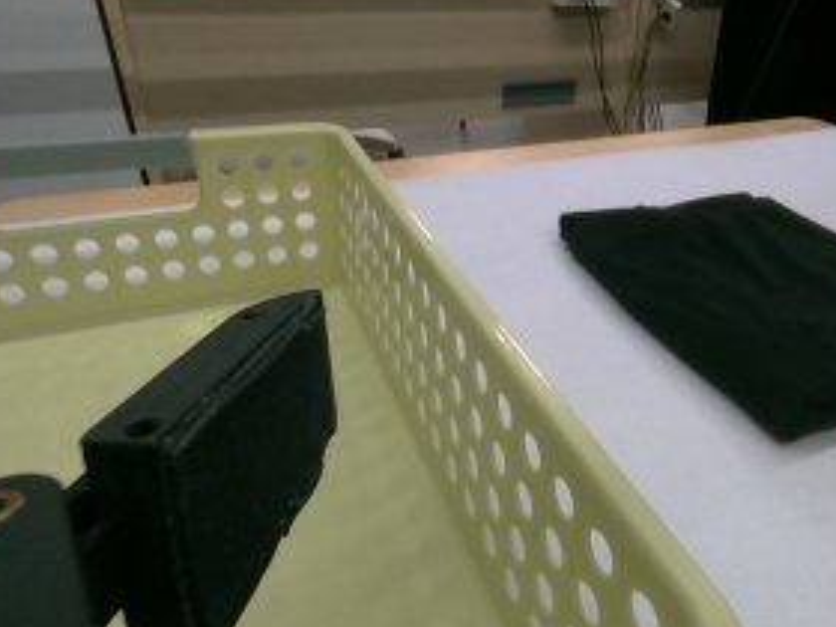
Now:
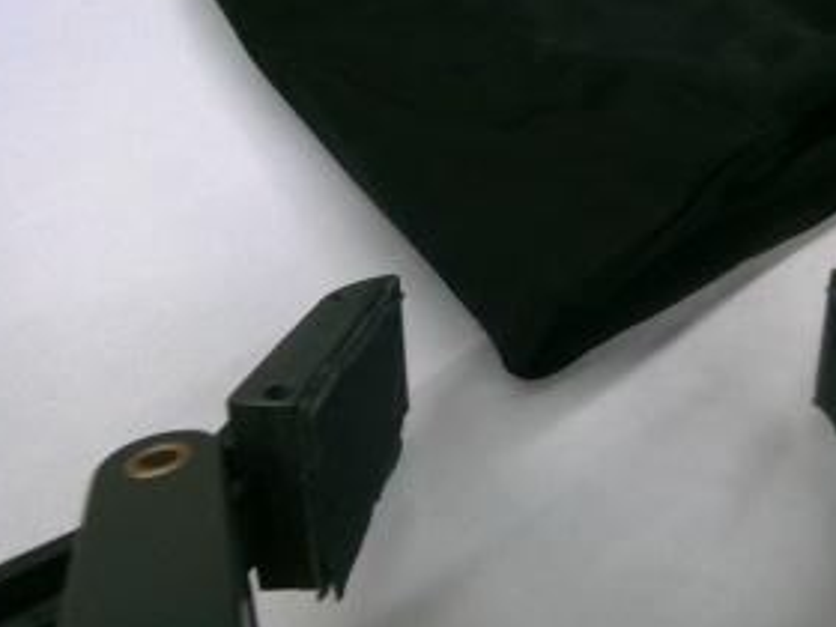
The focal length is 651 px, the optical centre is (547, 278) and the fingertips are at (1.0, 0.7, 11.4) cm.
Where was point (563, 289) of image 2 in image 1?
[804, 396]
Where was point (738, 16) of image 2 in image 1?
out of view
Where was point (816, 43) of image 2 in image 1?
out of view
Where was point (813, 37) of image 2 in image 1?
out of view
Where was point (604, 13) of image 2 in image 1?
[791, 303]
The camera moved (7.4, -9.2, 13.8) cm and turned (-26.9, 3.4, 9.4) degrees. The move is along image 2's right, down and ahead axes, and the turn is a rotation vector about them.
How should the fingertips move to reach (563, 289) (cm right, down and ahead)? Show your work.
Match in image 1: (804, 396)
Lens distortion: small
Corrected for the turn = (804, 396) rotated by (26.9, -3.4, -9.4) degrees = (760, 43)
Parallax in y = 43 - 289 = -246 px
Pixels from centre = 43 - 278 = -235 px
Depth = (focal length * move down - pixels from centre * move ahead) / parallax = (651 * (-9.2) - (-235) * 13.8) / (-246) = (-5989.2 - (-3243)) / (-246) = -2746.2 / (-246) = 11.2 cm
Right of the camera = (x - centre x) * depth / focal length = (563 - 547) * 11.2 / 651 = 0.3 cm
Down from the camera = (y - centre y) * depth / focal length = (289 - 278) * 11.2 / 651 = 0.2 cm
From the fingertips = (right, down, depth) - fingertips = (0.3, 0.2, 11.2) - (1.0, 0.7, 11.4) = (-0.7, -0.5, -0.2) cm
If I closed now, would that point be between the fingertips? yes
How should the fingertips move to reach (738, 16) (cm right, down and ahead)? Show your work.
Match in image 1: out of view, so can't triangulate
Depth ≈ 14.3 cm
Right of the camera = (x - centre x) * depth / focal length = (738 - 547) * 14.3 / 651 = 4.2 cm
Down from the camera = (y - centre y) * depth / focal length = (16 - 278) * 14.3 / 651 = -5.8 cm
From the fingertips = (right, down, depth) - fingertips = (4.2, -5.8, 14.3) - (1.0, 0.7, 11.4) = (3.2, -6.5, 2.9) cm
If I closed now, would that point be between the fingertips? no
